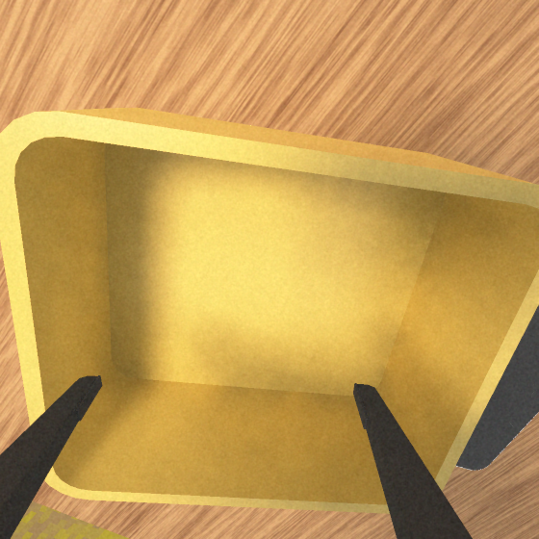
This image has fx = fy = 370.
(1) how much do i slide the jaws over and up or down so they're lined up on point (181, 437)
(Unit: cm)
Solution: 2.8 cm to the left / 5.9 cm down
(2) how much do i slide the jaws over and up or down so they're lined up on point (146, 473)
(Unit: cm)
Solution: 3.8 cm to the left / 5.8 cm down
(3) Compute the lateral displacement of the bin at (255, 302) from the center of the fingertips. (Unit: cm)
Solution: 0.6 cm to the right
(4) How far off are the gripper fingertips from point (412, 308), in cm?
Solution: ~10.9 cm
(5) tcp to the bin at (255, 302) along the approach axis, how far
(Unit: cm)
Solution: ~7.0 cm
